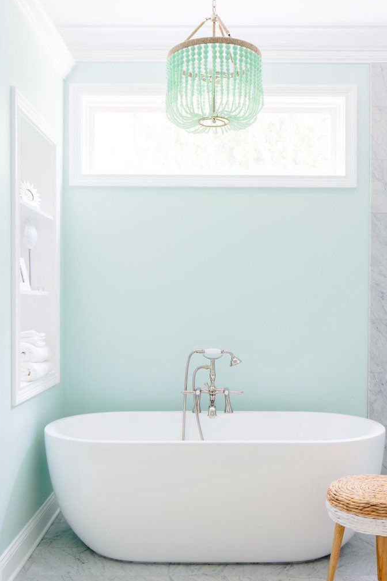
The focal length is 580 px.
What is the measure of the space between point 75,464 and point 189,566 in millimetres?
666

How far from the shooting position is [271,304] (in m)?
3.34

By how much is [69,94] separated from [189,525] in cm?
243

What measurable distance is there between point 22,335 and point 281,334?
1414 millimetres

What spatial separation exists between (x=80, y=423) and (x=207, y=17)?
2.23 meters

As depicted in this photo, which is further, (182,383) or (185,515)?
(182,383)

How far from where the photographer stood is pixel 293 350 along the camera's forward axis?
3331 mm

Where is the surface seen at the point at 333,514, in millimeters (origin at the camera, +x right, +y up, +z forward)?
(518, -830, 2130)

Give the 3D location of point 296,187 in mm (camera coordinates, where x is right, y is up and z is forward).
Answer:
(587, 585, 3331)

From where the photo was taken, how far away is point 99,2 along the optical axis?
301 centimetres

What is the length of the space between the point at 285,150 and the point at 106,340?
1.54 meters

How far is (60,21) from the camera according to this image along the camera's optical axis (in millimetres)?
3234

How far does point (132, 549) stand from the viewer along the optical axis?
2504 millimetres

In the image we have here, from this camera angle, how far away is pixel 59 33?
10.7ft

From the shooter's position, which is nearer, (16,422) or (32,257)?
(16,422)

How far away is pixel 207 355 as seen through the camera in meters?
3.13

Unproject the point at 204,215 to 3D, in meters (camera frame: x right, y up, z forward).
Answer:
(0.07, 0.43, 3.35)

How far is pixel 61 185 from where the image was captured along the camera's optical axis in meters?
3.38

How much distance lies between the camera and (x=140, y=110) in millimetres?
3535

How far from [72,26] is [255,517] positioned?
2.71 metres

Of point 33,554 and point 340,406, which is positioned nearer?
point 33,554
